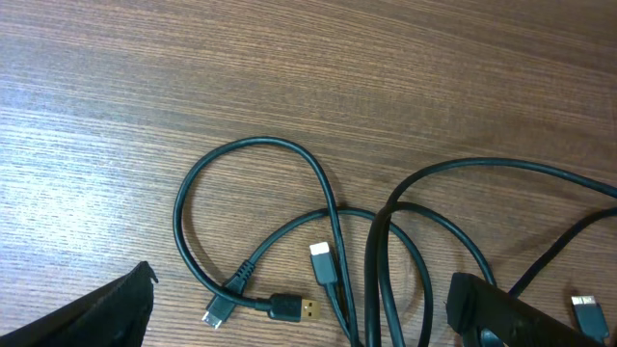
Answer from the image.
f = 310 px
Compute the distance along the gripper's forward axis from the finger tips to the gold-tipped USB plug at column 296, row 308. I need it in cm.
6.9 centimetres.

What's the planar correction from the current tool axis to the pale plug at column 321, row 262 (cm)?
Right by 1.0 centimetres; down by 6.7 centimetres.

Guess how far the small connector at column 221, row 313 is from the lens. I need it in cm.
19.3 centimetres.

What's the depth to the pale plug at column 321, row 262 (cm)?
20.5 centimetres.

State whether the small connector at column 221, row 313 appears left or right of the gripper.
Left.

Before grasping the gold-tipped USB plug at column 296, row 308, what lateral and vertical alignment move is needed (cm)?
Left by 0.6 centimetres; down by 8.6 centimetres.

